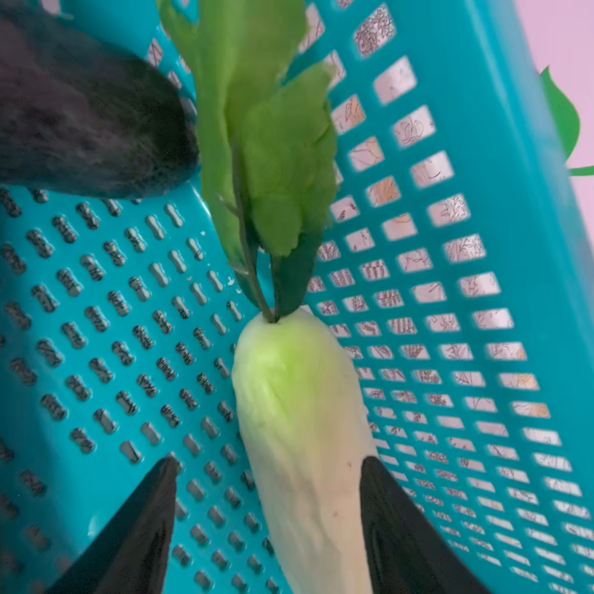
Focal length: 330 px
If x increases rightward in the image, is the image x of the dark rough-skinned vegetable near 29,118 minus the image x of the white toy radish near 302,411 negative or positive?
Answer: negative
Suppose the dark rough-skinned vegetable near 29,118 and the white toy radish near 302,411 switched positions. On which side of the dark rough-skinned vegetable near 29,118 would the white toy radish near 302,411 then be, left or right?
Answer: left
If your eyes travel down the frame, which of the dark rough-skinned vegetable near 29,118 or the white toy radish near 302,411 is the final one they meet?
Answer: the white toy radish
